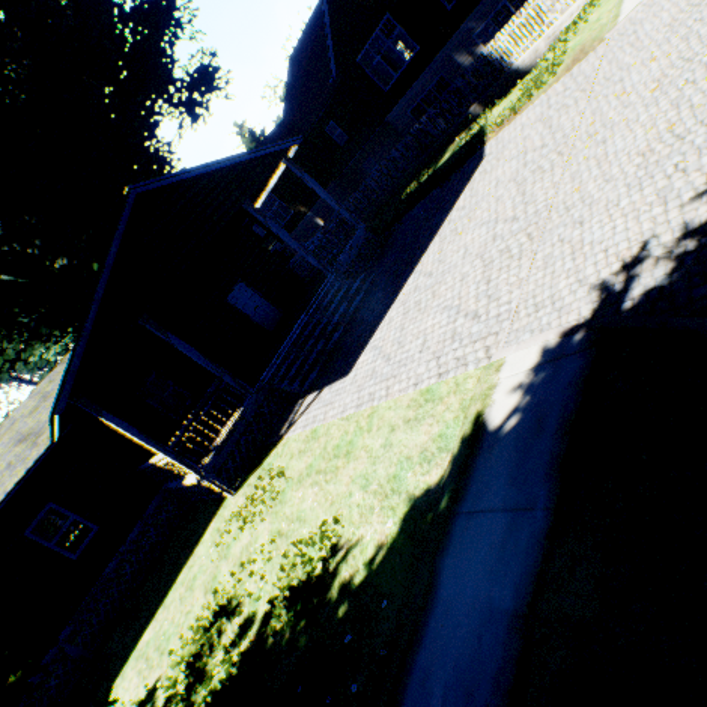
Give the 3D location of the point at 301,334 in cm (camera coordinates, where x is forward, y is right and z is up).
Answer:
(1486, -155, 56)

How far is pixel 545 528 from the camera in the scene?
3.74 m

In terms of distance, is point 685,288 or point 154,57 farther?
point 154,57

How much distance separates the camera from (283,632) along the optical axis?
630cm

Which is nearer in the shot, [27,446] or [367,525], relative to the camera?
[367,525]

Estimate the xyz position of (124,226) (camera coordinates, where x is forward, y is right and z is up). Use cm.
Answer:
(1261, -577, 320)

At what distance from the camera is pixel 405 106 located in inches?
998

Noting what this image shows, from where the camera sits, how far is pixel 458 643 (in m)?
3.76

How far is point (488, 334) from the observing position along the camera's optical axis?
6807 mm

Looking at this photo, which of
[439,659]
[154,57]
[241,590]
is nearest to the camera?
[439,659]

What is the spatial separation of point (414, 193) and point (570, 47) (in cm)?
740

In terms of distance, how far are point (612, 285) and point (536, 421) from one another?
179 cm

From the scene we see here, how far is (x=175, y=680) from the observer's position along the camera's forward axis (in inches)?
317

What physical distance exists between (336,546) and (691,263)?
5356 millimetres

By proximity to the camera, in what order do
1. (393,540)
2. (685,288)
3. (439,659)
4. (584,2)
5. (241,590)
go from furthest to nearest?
1. (584,2)
2. (241,590)
3. (393,540)
4. (685,288)
5. (439,659)

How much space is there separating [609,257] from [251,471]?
399 inches

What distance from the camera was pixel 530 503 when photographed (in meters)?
4.04

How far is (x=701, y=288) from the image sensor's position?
406 centimetres

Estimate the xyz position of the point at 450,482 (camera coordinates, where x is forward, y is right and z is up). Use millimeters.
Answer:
(5166, 1067, -1407)

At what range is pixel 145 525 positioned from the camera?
1590 cm

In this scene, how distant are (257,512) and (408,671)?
676 centimetres

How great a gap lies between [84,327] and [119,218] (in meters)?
2.98

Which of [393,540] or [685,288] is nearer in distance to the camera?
[685,288]
